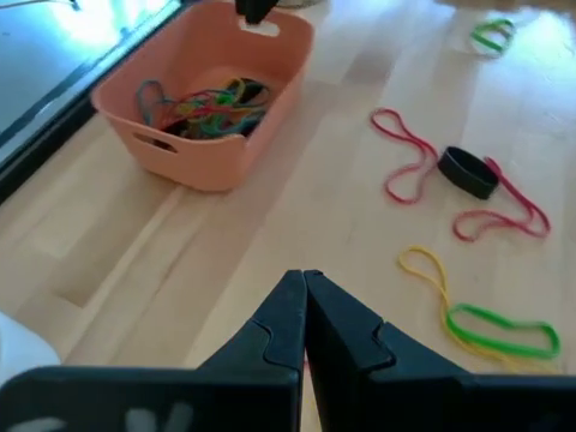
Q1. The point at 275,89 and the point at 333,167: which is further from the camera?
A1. The point at 275,89.

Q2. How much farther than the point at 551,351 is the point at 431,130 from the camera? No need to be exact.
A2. Looks like 132 mm.

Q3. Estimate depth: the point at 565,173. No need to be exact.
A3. It's about 382 mm away.

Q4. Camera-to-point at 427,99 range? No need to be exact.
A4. 445 mm or so.

